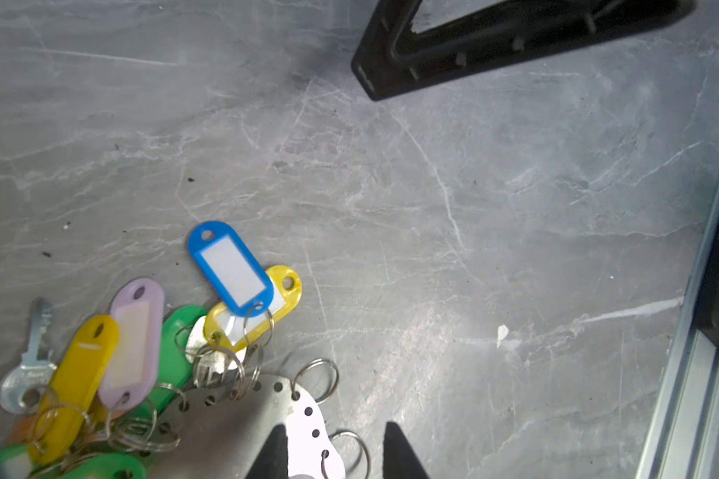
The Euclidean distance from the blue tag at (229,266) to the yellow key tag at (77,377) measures 6.7 cm.
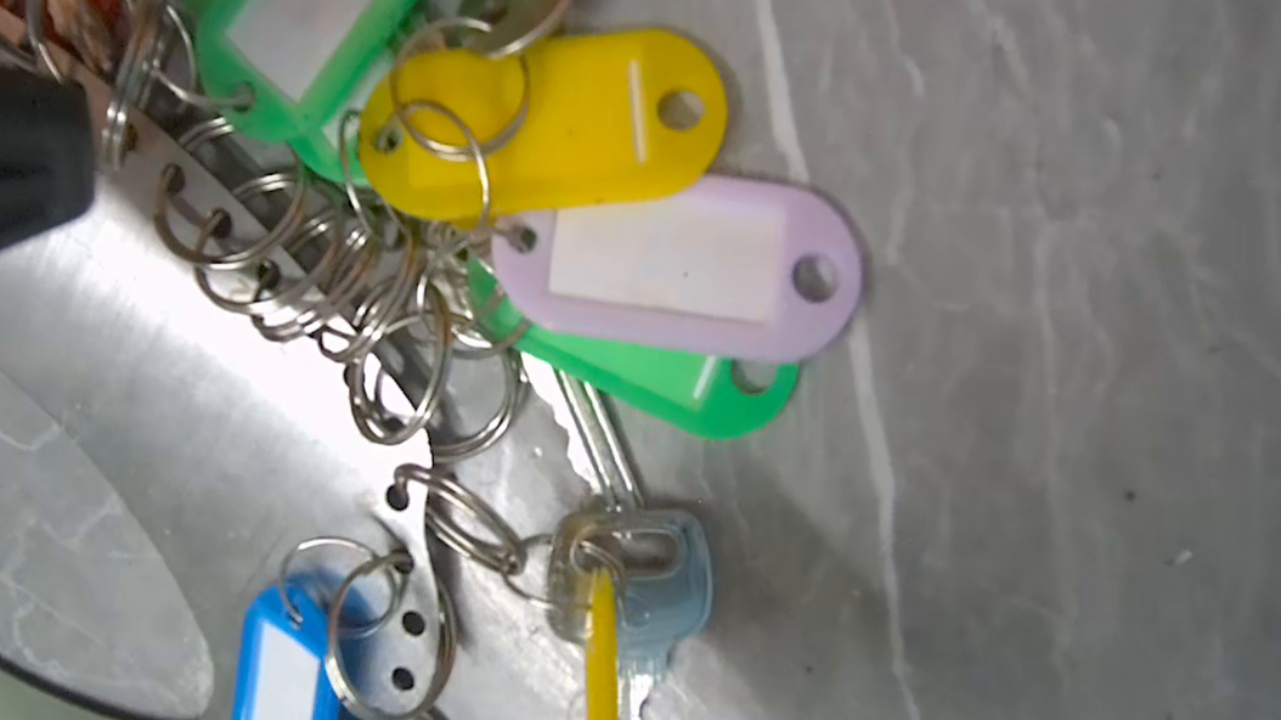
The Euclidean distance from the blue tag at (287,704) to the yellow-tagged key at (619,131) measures 10.1 cm.
